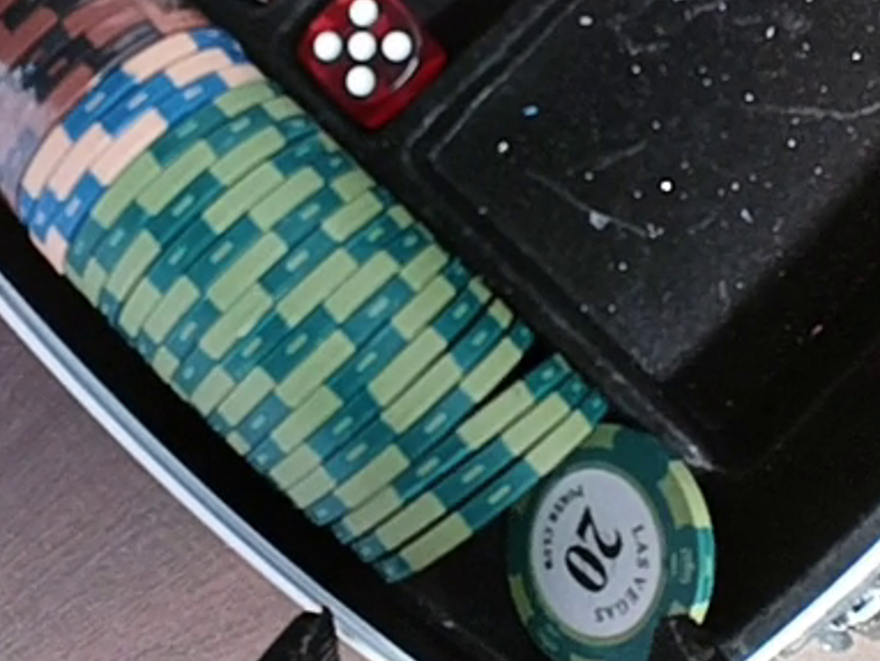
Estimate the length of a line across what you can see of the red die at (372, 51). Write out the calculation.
True size ≈ 1.6 cm
Endpoints: (331, 93), (411, 13)
Apparent size = sqrt((411 - 331)^2 + (93 - 13)^2) = 113 px
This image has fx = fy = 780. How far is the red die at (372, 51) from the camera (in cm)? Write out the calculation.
Distance from the camera = focal length * true size / apparent size = 780 * 1.6 / 113 = 11.0 cm
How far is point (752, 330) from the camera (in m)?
0.121
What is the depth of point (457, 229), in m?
0.107
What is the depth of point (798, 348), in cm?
12.1
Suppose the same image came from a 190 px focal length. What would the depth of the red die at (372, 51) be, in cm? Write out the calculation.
Distance from the camera = focal length * true size / apparent size = 190 * 1.6 / 113 = 2.7 cm
